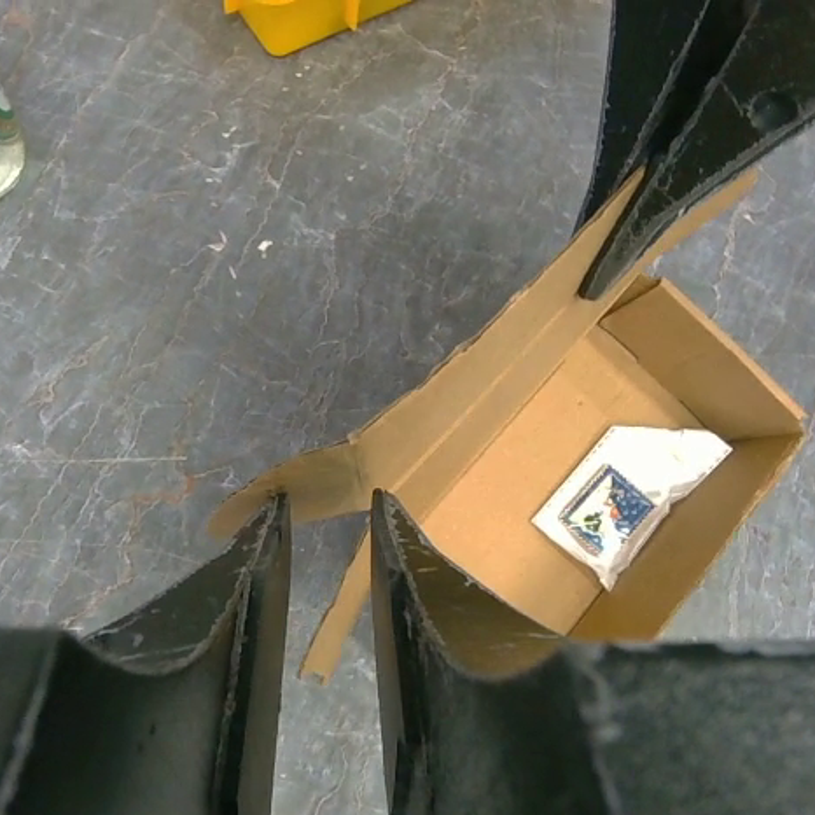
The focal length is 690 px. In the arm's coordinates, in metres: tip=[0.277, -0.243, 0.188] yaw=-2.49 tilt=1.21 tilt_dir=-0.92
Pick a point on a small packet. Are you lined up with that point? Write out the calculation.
Small packet: at (612, 502)
Where the gripper would land if it went straight down: (322, 591)
Error right in the picture ≈ 0.139 m
Error up in the picture ≈ 0.041 m
Picture right, in the arm's axes = (cos(yaw), sin(yaw)) = (cos(-2.49), sin(-2.49)) = (-0.795, -0.606)
Picture up, in the arm's axes = (-sin(yaw), cos(yaw)) = (0.606, -0.795)
Move = error right × picture right + error up × picture up = 0.139 × (-0.795, -0.606) + 0.041 × (0.606, -0.795) = (-0.086, -0.117) m
New position = tip + move = (0.277, -0.243) + (-0.086, -0.117) = (0.191, -0.360) m
Length of the move = √((-0.086)² + (-0.117)²) = 0.145 m
Lined up (within 0.02 m)? 0.145 ≥ 0.02, so no
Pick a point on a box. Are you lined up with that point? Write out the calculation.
Box: at (285, 35)
Where the gripper would land if it went straight down: (322, 591)
Error right in the picture ≈ -0.023 m
Error up in the picture ≈ 0.308 m
Picture right, in the arm's axes = (cos(yaw), sin(yaw)) = (cos(-2.49), sin(-2.49)) = (-0.795, -0.606)
Picture up, in the arm's axes = (-sin(yaw), cos(yaw)) = (0.606, -0.795)
Move = error right × picture right + error up × picture up = -0.023 × (-0.795, -0.606) + 0.308 × (0.606, -0.795) = (0.205, -0.231) m
New position = tip + move = (0.277, -0.243) + (0.205, -0.231) = (0.482, -0.474) m
Length of the move = √(0.205² + (-0.231)²) = 0.309 m
Lined up (within 0.02 m)? 0.309 ≥ 0.02, so no
